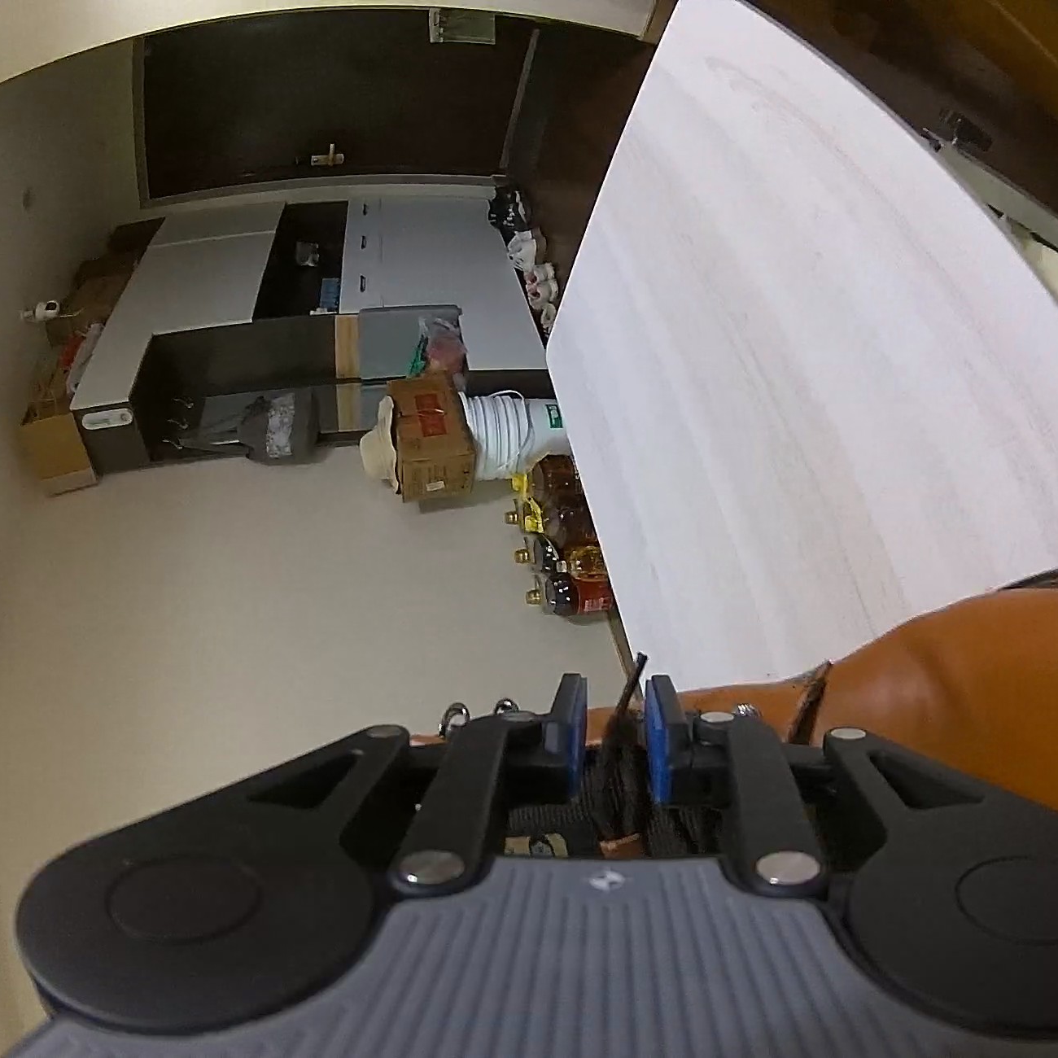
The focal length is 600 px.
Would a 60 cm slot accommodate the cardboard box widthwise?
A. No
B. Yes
B
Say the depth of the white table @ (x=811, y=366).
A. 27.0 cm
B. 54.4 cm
A
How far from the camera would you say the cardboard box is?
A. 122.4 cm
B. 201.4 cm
B
